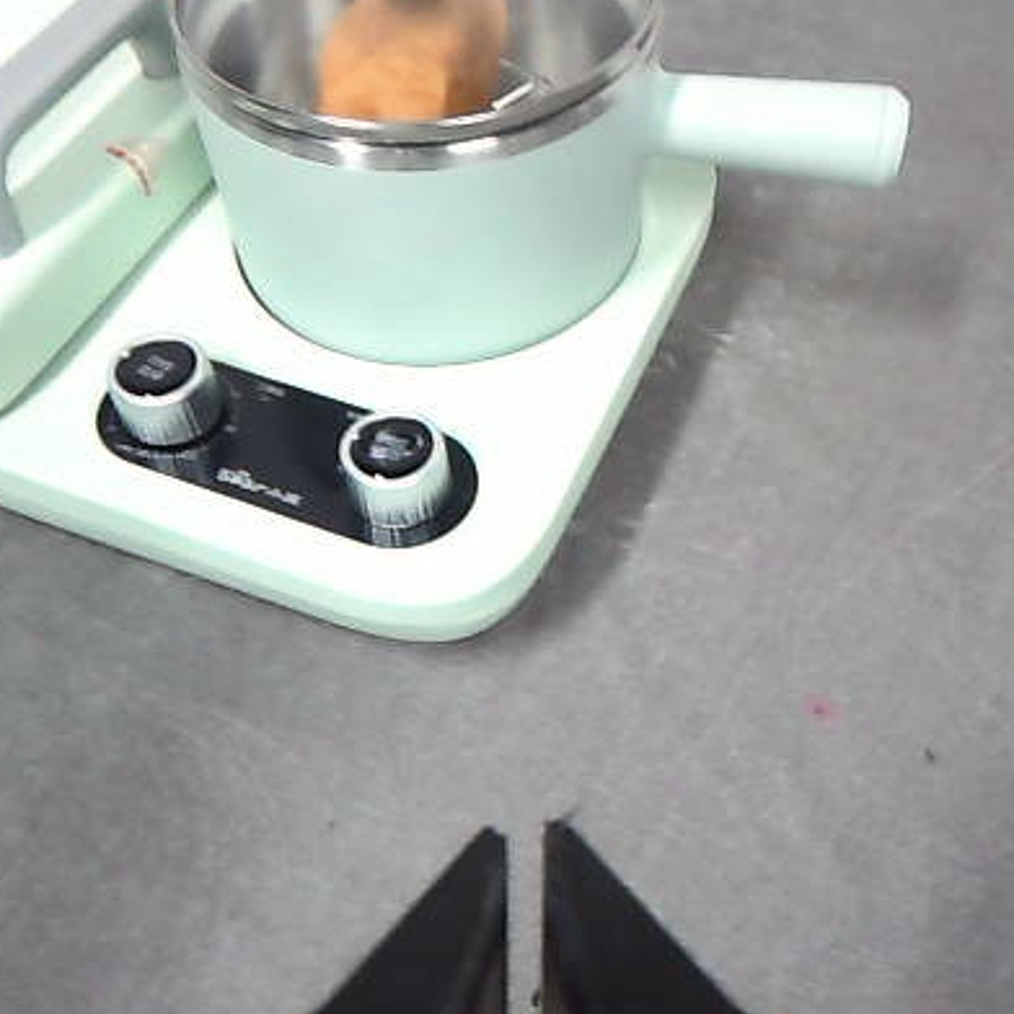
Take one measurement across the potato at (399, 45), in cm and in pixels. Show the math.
Real span ≈ 6.0 cm
Opposite edges: (324, 45), (508, 45)
Span in the image = 508 − 324 = 184 px
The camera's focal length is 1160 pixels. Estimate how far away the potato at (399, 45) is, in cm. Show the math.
Distance from the camera = focal length × real span ÷ span in the image = 1160 × 6.0 ÷ 184 = 37.8 cm
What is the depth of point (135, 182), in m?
0.422
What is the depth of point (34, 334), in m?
0.394
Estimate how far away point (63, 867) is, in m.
0.363
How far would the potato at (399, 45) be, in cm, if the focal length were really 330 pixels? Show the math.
Distance from the camera = focal length × real span ÷ span in the image = 330 × 6.0 ÷ 184 = 10.8 cm
